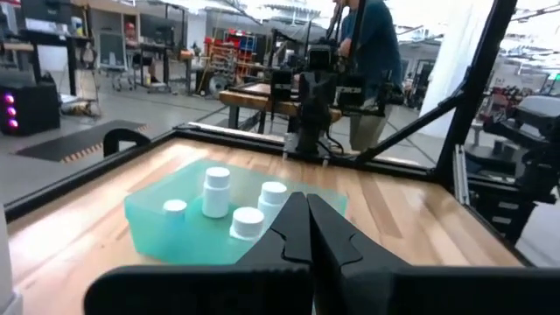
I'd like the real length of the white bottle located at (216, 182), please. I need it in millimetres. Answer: about 80mm
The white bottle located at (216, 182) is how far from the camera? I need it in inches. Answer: about 16.9in
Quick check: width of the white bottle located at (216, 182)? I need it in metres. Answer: about 0.038m
